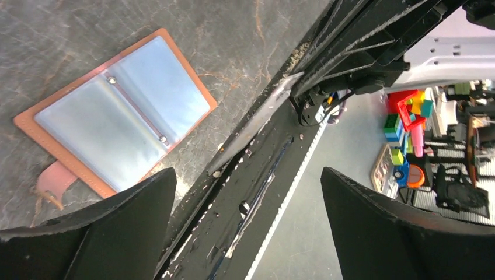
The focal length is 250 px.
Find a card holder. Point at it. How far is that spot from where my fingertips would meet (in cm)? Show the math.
Where the fingertips would meet: pixel (248, 172), depth ~ 14.9 cm
Card holder: pixel (110, 123), depth ~ 22.7 cm
Ahead = object depth - fingertip depth = 22.7 - 14.9 = 7.8 cm
Right of the fingertips ~ -12.5 cm
Down from the fingertips ~ -3.4 cm
Distance = sqrt(ahead**2 + right**2 + down**2) = sqrt(7.8**2 + (-12.5)**2 + (-3.4)**2) = 15.1 cm
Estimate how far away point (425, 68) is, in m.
0.35
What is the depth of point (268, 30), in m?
0.39
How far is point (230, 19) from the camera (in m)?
0.34
